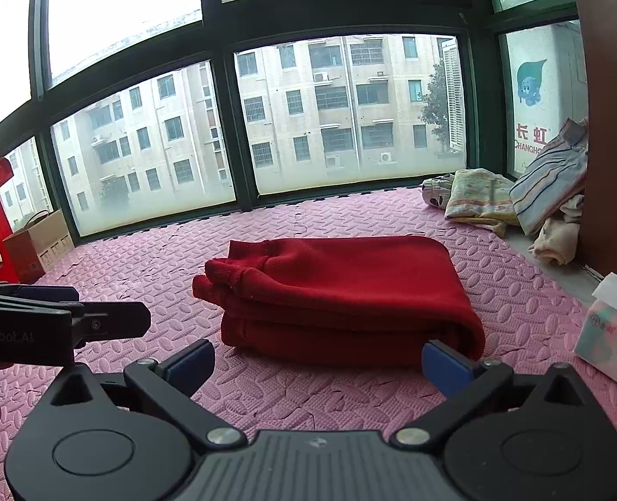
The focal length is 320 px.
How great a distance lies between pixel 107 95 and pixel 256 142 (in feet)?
1.43

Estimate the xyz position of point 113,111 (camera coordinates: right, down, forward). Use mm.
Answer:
(-517, -373, 681)

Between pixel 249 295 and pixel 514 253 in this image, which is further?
pixel 514 253

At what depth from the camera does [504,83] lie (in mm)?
608

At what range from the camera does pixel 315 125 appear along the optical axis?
72.3 centimetres

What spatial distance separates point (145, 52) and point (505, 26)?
2.771 ft

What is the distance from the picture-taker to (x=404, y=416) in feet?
0.64

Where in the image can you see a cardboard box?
[37, 242]

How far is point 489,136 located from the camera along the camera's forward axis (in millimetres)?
670

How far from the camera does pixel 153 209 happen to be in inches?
31.57

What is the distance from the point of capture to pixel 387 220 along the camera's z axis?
0.55 meters

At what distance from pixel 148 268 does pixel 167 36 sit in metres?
0.54

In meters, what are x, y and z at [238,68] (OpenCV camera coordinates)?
(-0.166, -0.428, 0.657)

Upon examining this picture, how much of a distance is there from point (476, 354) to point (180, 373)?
0.21 meters

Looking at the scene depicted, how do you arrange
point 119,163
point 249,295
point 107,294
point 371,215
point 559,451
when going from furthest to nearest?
point 119,163, point 371,215, point 107,294, point 249,295, point 559,451

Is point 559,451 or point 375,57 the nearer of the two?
point 559,451

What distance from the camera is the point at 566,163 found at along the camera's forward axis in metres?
0.35

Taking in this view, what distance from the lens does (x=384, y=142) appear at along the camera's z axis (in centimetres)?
74.0
